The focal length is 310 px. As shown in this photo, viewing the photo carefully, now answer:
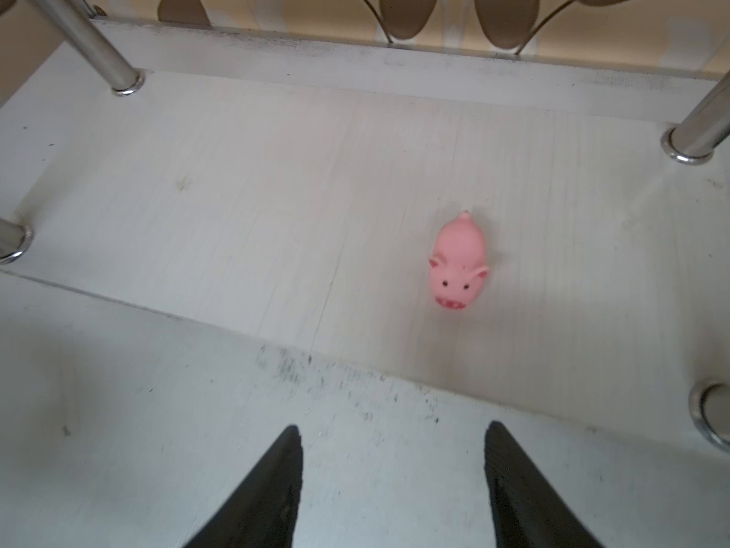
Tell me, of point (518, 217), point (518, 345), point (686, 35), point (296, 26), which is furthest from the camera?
point (296, 26)

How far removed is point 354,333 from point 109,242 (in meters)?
0.203

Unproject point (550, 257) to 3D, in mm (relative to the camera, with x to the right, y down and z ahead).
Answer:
(118, -10, 187)

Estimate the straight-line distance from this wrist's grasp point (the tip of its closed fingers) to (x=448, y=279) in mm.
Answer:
92

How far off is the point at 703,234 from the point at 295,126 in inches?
11.80

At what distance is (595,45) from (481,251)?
0.335m

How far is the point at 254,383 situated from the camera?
0.836ft

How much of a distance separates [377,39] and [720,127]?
35.0 centimetres

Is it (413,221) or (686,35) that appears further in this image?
(686,35)

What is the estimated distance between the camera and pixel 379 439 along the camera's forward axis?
224 millimetres

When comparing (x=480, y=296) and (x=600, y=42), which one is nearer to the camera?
(x=480, y=296)

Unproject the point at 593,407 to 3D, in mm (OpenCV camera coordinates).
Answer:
(121, 65, 153)

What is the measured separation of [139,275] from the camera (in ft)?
0.758

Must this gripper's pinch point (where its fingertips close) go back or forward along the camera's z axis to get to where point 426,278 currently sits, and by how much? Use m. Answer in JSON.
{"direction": "forward", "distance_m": 0.100}

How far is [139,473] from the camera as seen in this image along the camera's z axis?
244 millimetres

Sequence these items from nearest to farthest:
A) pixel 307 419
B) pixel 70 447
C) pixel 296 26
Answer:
pixel 307 419 < pixel 70 447 < pixel 296 26

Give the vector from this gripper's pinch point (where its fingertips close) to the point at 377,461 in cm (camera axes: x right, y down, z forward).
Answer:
(0.2, 7.5, 12.3)

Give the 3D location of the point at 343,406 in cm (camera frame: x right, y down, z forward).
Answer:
(-1.5, 9.4, 23.7)

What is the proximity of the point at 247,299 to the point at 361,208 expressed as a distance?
9.8 cm

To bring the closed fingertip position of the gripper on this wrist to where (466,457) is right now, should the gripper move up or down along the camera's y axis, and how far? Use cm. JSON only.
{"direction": "down", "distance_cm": 7.0}

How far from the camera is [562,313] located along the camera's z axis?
173 mm

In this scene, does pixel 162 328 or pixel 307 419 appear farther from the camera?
pixel 162 328

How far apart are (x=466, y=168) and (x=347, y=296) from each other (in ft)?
0.408

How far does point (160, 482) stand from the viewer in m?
0.239

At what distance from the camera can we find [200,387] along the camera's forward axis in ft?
0.856

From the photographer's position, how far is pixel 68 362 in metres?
0.289

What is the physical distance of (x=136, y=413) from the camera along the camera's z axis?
26.1 cm
